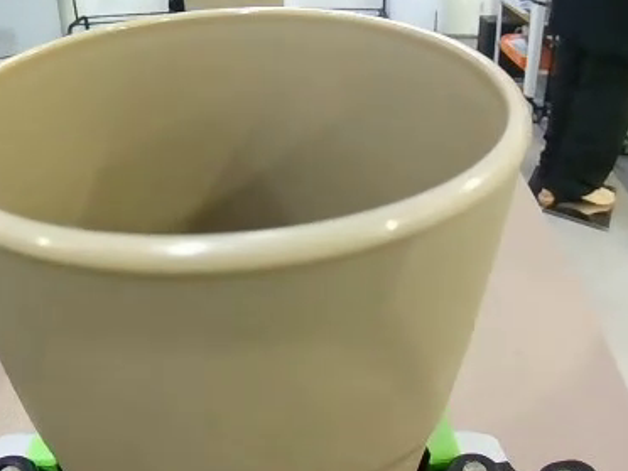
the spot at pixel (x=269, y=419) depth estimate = 6.4cm
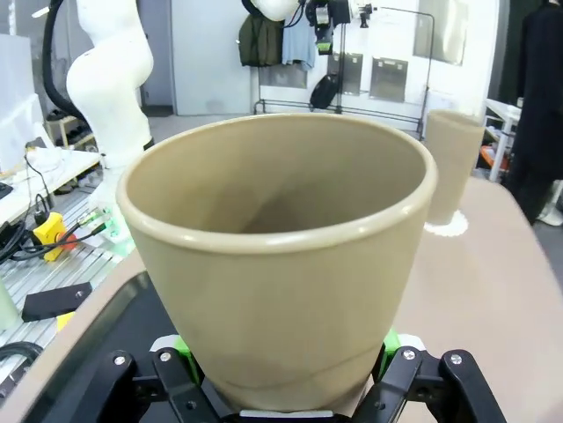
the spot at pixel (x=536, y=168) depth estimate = 142.5cm
